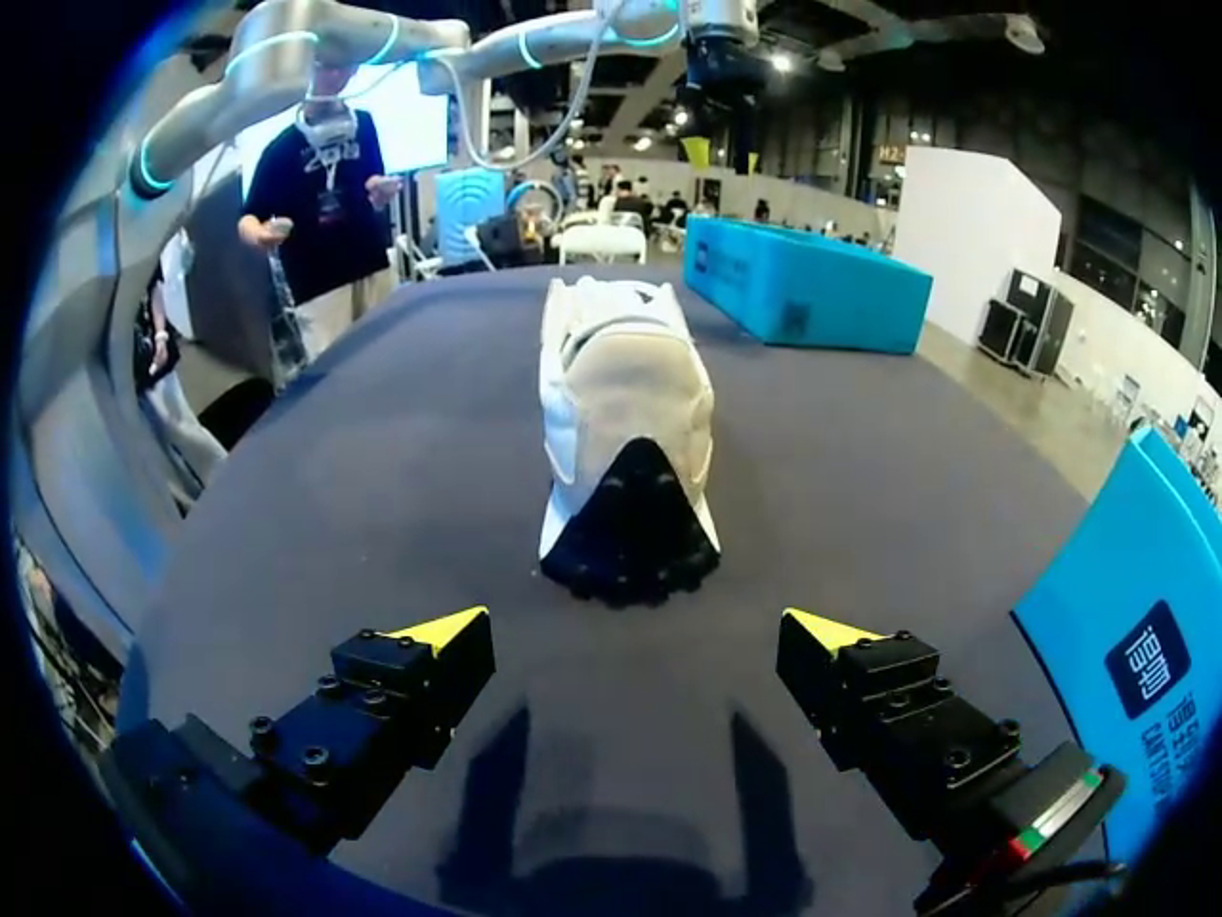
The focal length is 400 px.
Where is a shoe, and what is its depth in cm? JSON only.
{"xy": [625, 390], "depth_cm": 14.8}
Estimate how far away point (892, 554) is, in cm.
21.3
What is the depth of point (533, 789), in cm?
11.5
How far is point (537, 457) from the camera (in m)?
0.278
